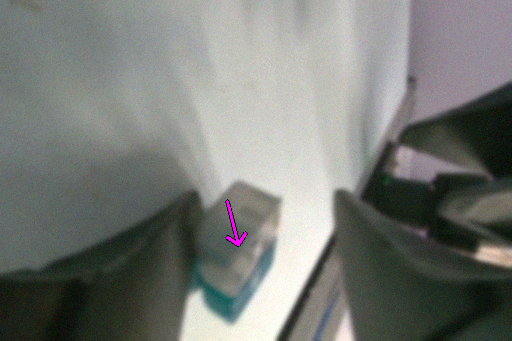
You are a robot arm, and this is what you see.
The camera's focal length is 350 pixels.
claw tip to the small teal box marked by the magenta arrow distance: 2.7 cm.
